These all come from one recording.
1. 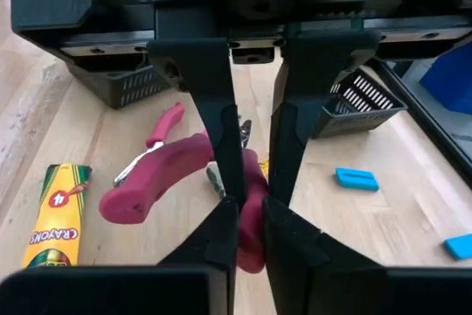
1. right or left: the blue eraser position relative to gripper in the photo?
right
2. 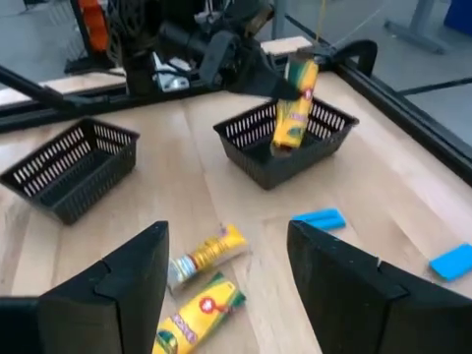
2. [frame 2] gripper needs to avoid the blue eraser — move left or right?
left
